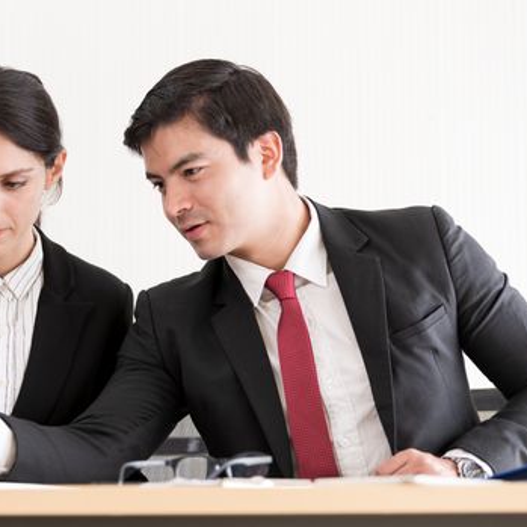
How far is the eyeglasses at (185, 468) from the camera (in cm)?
230.3
